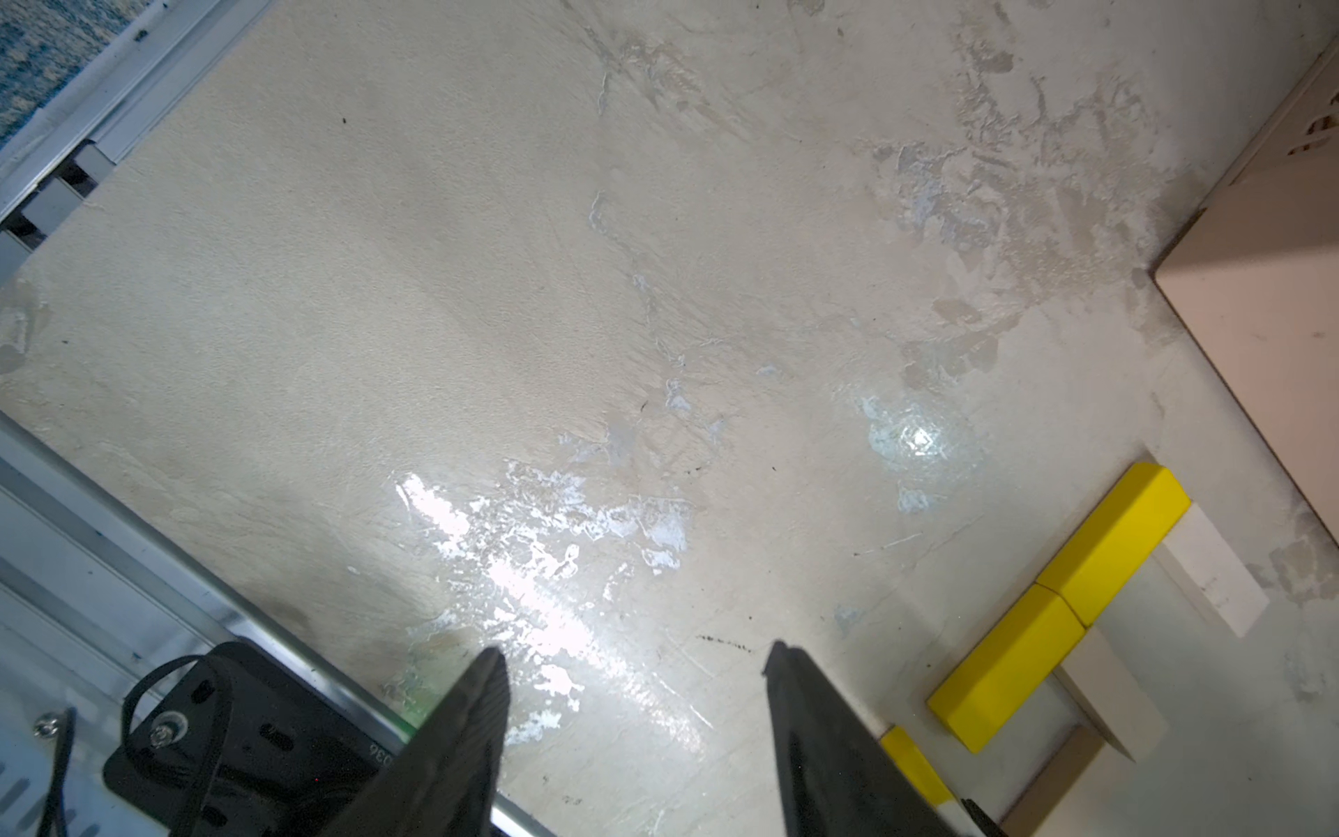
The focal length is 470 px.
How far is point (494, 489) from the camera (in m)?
0.217
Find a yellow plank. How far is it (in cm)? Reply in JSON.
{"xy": [1146, 503], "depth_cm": 26.0}
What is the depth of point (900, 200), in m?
0.241
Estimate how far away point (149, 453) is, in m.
0.194
